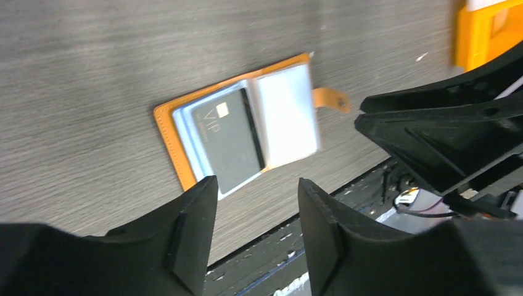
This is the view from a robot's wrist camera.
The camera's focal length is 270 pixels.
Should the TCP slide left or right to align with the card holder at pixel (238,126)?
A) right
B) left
B
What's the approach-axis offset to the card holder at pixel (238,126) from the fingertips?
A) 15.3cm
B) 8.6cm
B
